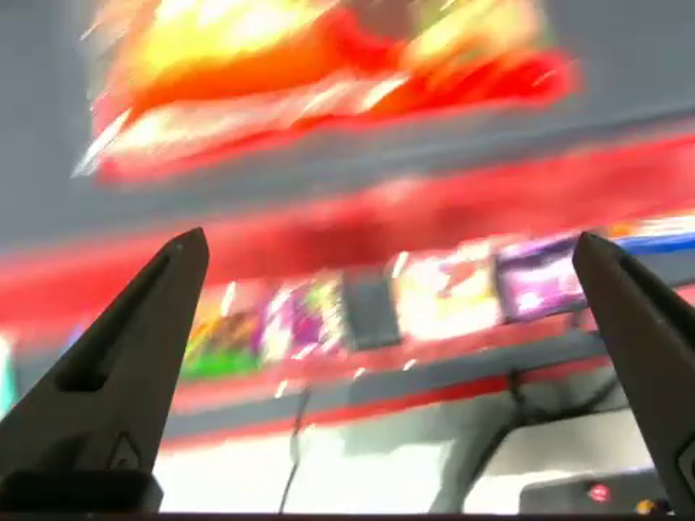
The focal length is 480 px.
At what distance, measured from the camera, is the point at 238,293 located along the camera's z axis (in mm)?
194

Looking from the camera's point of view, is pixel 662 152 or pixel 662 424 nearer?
pixel 662 424

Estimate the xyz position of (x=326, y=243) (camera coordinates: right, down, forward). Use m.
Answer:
(-0.008, -0.006, 0.181)

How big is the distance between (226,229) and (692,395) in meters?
0.15

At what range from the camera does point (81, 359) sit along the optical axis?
0.280 feet

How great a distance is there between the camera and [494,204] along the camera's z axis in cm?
17.7

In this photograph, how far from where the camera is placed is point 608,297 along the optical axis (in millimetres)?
112

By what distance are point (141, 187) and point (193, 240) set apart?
0.07 metres

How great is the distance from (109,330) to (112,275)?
0.10 metres

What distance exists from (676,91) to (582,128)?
0.04 metres

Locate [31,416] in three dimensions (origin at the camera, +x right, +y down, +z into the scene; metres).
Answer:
(-0.049, 0.024, 0.074)

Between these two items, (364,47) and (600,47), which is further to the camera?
(600,47)

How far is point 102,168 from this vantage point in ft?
0.61

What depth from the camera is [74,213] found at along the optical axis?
0.596 ft

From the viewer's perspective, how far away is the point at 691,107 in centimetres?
17.1

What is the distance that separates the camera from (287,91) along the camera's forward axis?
16.6 centimetres

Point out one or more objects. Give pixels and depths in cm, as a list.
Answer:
- red bag (329, 73): 16.2 cm

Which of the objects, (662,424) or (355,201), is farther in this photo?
(355,201)
